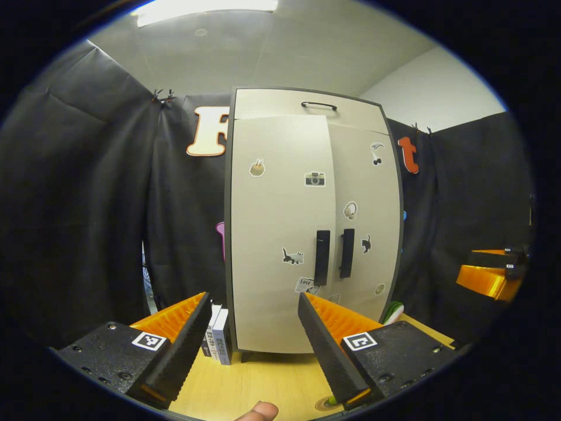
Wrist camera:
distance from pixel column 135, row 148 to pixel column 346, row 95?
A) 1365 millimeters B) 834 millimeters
B
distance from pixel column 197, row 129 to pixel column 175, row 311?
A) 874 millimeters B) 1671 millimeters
A
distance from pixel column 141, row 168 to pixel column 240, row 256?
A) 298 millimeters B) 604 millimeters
B
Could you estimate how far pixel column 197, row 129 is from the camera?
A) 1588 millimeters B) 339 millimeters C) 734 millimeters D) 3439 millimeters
C
